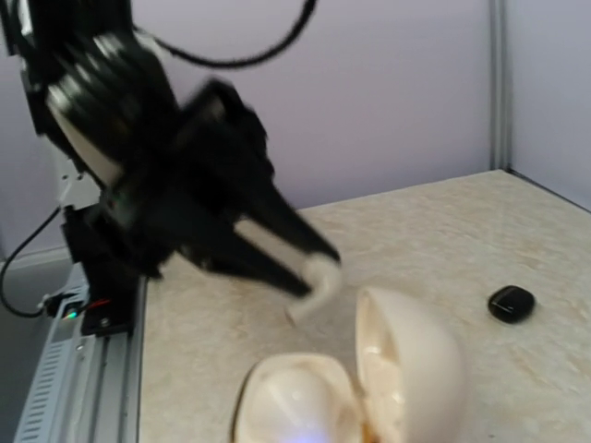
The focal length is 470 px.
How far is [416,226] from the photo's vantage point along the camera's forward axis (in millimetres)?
733

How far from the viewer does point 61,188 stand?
1.772 feet

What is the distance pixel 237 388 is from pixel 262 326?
0.336 ft

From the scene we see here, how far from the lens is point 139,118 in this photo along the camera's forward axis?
0.162 meters

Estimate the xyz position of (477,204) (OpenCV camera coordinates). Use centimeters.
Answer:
(32.4, -3.0, 78.4)

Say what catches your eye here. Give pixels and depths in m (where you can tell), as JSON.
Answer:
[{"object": "earbud", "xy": [317, 280], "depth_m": 0.195}, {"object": "open case", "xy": [305, 402]}, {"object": "small black case", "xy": [511, 303], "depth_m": 0.487}]

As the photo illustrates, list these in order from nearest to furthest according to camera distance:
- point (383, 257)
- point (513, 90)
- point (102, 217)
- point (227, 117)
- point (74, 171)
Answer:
point (102, 217) < point (227, 117) < point (74, 171) < point (383, 257) < point (513, 90)

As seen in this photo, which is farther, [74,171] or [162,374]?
[74,171]

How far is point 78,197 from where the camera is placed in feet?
1.780

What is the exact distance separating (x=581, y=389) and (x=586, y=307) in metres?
0.140

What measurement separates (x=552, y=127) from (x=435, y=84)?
239 millimetres

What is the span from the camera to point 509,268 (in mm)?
588

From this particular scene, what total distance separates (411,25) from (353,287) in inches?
20.67

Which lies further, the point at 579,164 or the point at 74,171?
the point at 579,164

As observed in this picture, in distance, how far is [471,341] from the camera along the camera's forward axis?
471 millimetres

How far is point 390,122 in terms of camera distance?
891 millimetres

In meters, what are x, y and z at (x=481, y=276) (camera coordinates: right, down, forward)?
(0.246, 0.070, 0.580)

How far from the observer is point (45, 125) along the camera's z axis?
279mm
